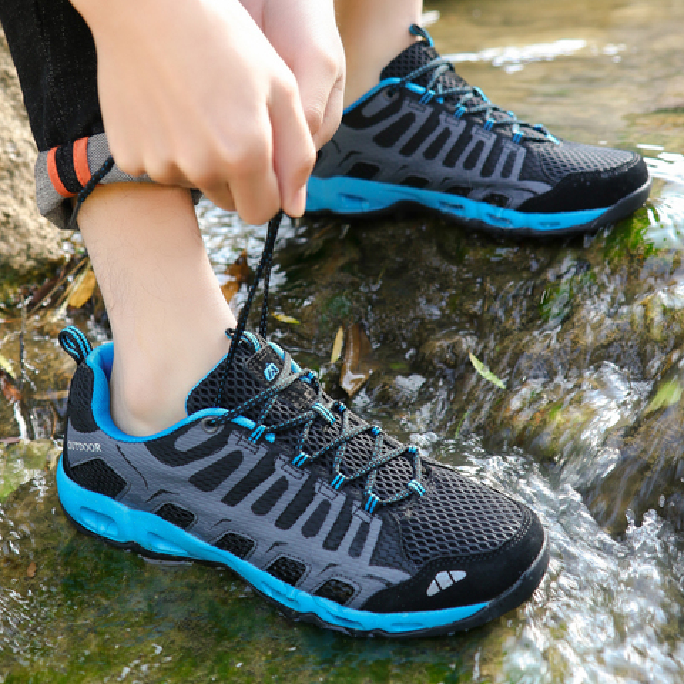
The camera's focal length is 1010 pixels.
> At what distance from the camera does the shoe toe cap located at (468, 552) appear? I need it in inches. Just the number.
20.3
> The shoe side panel located at (247, 499) less wide than 5 in? (yes/no)
Yes
> need width of the shoe toe cap located at (468, 552)
I need it in inches. Just the number.
3.9
> How far does the shoe side panel located at (247, 499) extend at its longest? I need it in inches. Just the number.
7.7
